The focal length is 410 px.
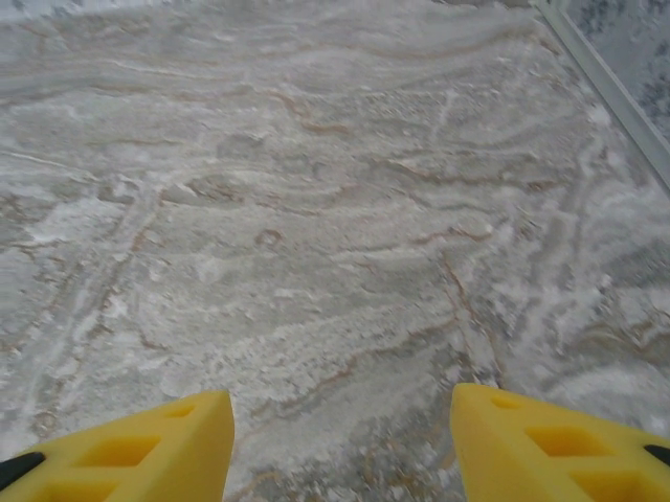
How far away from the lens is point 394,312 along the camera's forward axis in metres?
0.206

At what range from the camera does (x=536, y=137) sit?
10.40 inches

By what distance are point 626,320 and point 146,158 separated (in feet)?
0.962

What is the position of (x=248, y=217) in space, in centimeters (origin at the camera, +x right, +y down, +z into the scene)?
(-5.2, -2.0, 24.0)

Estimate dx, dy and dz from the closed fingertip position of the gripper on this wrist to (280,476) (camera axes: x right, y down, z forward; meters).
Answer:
(-0.025, 0.059, 0.077)

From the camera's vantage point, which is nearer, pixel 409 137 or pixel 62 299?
pixel 62 299

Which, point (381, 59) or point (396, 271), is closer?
point (396, 271)

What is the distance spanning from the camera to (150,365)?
19.7 centimetres

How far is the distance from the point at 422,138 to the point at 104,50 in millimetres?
272

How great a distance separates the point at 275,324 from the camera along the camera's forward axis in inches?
8.09

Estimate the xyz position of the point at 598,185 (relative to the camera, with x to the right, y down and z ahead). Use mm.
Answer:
(157, -39, 242)

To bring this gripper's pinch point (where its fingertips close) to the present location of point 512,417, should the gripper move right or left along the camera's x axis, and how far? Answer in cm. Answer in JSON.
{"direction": "right", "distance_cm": 3.0}

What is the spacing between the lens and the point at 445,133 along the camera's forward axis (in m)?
0.269

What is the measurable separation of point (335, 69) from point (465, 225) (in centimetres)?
16.2

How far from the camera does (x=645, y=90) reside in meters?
0.332

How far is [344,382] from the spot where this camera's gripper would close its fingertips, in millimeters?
100

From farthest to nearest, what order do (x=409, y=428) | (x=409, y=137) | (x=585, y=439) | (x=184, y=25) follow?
1. (x=184, y=25)
2. (x=409, y=137)
3. (x=409, y=428)
4. (x=585, y=439)

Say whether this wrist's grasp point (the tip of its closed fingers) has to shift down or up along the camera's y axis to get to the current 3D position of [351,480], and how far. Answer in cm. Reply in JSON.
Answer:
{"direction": "down", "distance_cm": 6.0}

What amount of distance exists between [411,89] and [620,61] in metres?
0.209

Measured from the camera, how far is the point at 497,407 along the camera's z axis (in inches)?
3.05

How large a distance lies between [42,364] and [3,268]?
0.070 metres

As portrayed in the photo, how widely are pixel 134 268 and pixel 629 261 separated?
269mm

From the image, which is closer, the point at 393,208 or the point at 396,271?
the point at 396,271

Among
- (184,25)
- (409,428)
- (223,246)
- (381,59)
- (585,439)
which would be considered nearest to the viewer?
(585,439)

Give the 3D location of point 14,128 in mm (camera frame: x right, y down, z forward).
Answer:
(-230, -88, 288)

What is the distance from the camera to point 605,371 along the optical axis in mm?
187

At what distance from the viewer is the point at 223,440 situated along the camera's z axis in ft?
0.289
